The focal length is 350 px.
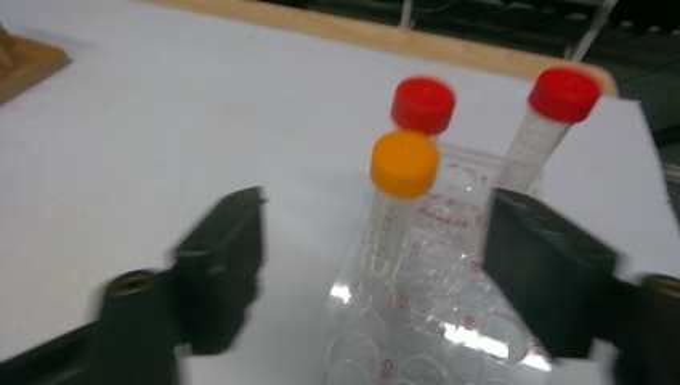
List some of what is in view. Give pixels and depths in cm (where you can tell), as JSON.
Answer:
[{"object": "clear plastic rack", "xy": [433, 320]}, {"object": "orange-capped tube", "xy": [404, 164], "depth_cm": 10.4}]

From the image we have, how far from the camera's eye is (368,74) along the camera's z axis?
34.6 cm

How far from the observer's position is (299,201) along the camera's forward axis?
0.24m

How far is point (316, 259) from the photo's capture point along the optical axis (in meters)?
0.22

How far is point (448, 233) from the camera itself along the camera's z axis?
21.9cm

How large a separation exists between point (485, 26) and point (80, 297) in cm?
192.5

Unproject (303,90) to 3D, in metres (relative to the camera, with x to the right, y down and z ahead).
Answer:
(-0.033, -0.095, 0.327)

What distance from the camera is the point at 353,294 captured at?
0.20 metres

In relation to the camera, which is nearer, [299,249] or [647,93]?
[299,249]

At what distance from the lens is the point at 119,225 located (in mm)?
229

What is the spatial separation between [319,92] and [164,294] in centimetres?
28.8

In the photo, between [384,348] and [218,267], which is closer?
[218,267]

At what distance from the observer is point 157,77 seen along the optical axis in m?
0.34

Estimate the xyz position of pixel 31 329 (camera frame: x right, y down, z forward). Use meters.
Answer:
(-0.165, 0.074, 0.186)

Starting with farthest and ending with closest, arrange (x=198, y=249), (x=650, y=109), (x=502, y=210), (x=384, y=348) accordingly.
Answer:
(x=650, y=109), (x=384, y=348), (x=502, y=210), (x=198, y=249)

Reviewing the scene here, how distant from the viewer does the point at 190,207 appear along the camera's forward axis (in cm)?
23.9

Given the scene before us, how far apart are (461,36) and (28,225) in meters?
1.77

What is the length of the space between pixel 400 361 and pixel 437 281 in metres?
0.05
